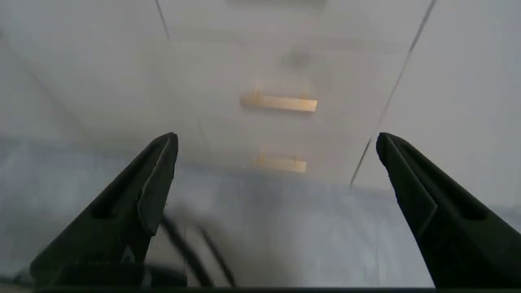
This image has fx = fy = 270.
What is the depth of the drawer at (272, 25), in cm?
44.1
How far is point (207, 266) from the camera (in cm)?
72.8
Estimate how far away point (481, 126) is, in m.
0.53
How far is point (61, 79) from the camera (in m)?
0.66
